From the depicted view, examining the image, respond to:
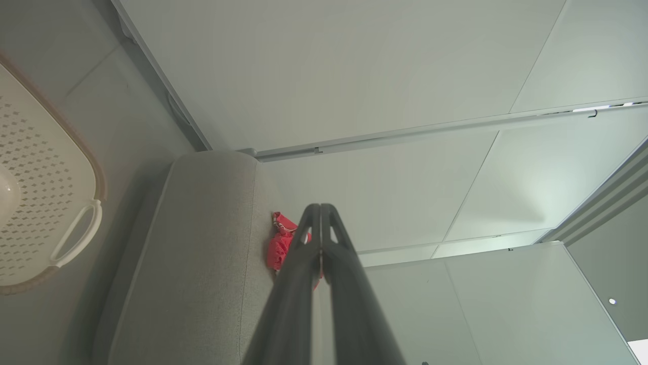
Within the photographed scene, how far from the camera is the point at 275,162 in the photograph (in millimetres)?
1014

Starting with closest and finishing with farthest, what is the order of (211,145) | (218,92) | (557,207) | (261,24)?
(261,24)
(218,92)
(211,145)
(557,207)

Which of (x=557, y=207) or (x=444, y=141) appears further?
(x=557, y=207)

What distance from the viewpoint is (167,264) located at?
464mm

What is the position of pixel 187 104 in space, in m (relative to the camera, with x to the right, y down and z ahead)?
(-0.441, -0.285, 0.781)

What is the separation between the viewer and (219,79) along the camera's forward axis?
28.71 inches

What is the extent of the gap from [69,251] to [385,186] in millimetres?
1059

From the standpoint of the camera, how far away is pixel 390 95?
825mm

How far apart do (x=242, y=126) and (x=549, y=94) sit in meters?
1.074

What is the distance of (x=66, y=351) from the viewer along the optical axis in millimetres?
408

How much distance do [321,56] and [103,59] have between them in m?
0.551

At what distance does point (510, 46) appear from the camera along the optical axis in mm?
714

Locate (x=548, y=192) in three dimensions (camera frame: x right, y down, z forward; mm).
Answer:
(1163, -4, 1249)

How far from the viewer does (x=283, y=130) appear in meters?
0.902

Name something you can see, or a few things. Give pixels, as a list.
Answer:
- basket [41, 167]

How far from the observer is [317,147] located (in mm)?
978

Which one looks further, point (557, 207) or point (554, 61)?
point (557, 207)

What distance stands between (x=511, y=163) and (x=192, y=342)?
1.300m
